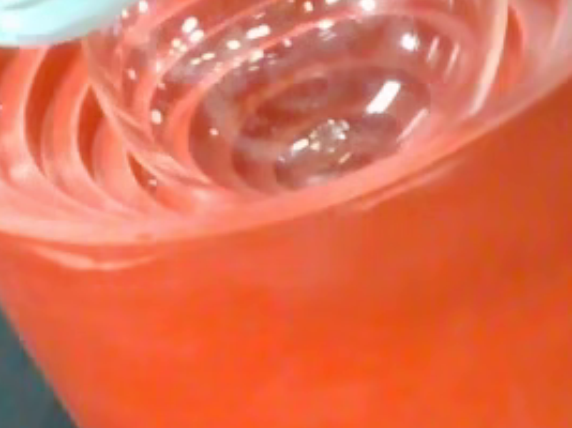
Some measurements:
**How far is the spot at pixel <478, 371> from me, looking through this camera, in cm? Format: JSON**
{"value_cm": 13.2}

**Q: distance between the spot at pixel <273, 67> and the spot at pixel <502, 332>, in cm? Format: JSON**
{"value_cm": 4.9}

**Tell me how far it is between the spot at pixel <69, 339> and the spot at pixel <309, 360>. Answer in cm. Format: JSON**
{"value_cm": 2.8}

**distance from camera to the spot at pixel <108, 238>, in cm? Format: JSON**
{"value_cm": 12.2}

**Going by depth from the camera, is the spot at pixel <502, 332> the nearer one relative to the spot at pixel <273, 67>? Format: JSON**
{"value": true}

